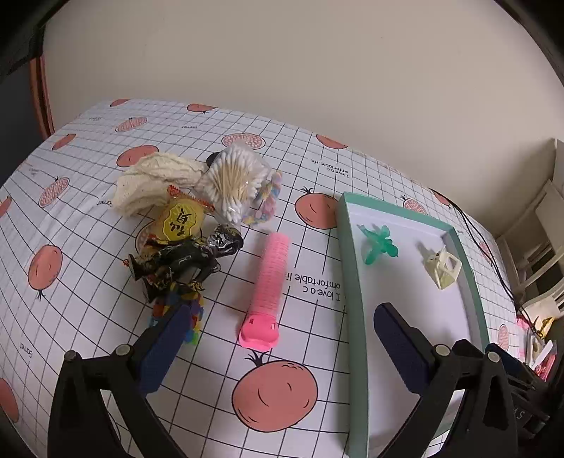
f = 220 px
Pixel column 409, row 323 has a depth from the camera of 20.1 cm.
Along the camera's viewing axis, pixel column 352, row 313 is 18.5 cm out.
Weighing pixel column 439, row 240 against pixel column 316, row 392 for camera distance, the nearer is pixel column 316, row 392.
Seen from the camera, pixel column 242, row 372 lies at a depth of 14.9 cm.
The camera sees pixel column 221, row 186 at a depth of 21.4 cm.
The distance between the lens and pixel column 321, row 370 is 16.2 cm.
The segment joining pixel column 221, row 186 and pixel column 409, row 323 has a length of 25.6 cm.
